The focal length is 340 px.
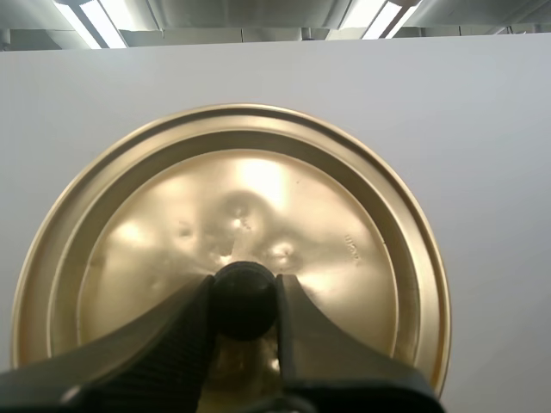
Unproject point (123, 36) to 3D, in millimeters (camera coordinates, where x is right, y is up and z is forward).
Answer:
(-1229, 1318, 2579)

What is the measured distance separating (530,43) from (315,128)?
486 mm

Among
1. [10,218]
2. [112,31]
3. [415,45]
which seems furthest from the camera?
[112,31]

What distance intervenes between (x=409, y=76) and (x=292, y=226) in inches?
14.84

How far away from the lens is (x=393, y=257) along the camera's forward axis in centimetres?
14.9

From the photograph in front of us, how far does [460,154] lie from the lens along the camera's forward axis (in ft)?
1.454

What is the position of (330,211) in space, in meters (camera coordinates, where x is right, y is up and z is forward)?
(0.022, -0.003, 0.150)

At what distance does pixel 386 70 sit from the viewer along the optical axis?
17.02 inches

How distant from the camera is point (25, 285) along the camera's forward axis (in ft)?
0.426

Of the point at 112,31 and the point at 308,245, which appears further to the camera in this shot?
the point at 112,31

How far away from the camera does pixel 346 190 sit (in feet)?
0.505

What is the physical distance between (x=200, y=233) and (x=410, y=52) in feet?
1.362

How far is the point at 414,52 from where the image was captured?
43.7 cm

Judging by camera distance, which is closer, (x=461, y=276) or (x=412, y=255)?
(x=412, y=255)

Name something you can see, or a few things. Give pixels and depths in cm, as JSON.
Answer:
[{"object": "golden lid", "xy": [259, 190], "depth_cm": 14.9}]

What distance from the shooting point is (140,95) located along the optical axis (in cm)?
40.3

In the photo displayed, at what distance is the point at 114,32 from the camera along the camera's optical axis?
230.8 cm

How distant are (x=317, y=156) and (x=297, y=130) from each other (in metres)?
0.015
